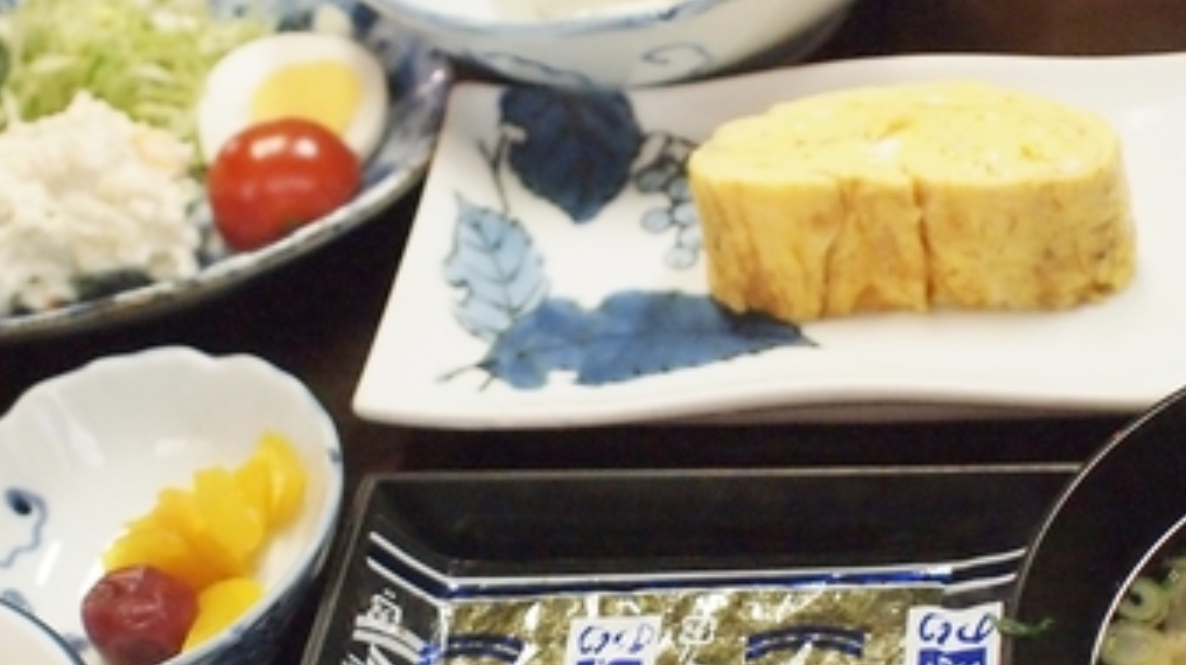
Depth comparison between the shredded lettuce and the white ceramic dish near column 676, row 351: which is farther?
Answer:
the shredded lettuce
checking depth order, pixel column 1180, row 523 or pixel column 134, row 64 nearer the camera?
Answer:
pixel column 1180, row 523
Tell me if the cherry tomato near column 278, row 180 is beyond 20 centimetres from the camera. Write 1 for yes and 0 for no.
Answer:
1
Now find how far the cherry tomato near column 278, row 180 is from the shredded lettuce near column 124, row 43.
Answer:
approx. 6.2 centimetres
